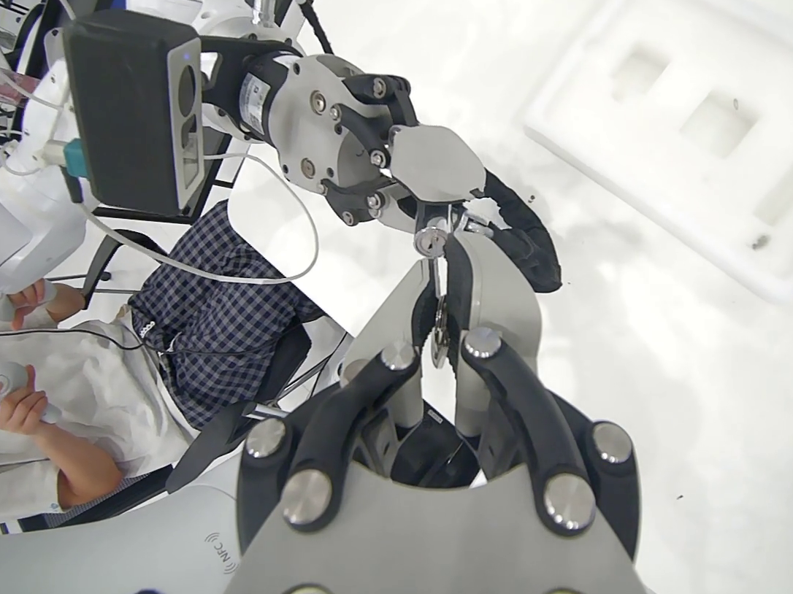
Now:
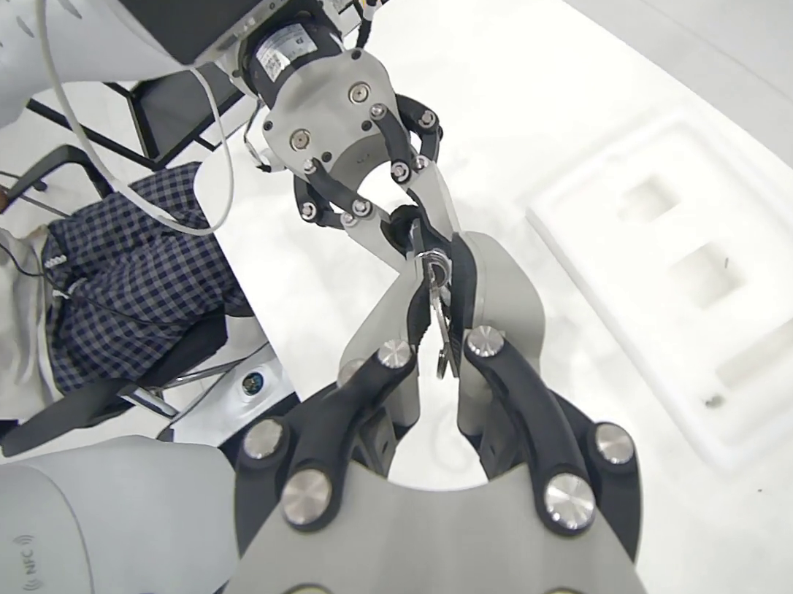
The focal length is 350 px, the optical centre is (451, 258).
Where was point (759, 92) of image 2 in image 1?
out of view
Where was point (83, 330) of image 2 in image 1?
[195, 374]
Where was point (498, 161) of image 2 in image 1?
[482, 91]
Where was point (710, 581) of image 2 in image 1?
out of view
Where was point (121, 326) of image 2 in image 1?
[223, 362]
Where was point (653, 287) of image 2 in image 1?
[669, 155]
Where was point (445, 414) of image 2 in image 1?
hidden
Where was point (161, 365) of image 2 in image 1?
[267, 380]
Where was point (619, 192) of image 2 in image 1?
[607, 74]
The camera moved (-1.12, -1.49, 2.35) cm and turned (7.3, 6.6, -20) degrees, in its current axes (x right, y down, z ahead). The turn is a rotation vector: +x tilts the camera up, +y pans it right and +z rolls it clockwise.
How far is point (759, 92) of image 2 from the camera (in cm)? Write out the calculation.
Match in image 1: out of view, so can't triangulate
Depth by eye ≈ 95.6 cm
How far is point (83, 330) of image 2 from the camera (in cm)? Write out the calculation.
Match in image 1: (195, 374)
Lens distortion: too large to triangulate
Depth by eye ≈ 55.4 cm
